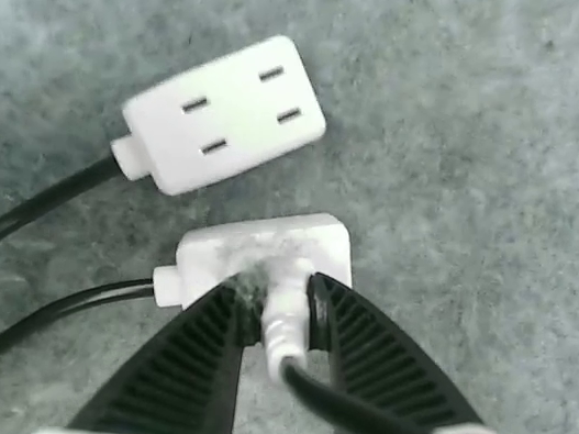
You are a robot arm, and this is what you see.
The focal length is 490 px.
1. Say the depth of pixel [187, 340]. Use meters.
0.105 m
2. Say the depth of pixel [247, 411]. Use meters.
0.173 m
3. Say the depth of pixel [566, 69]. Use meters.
0.156 m
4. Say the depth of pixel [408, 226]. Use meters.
0.164 m
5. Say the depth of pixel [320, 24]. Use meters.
0.150 m
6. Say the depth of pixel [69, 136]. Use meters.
0.150 m
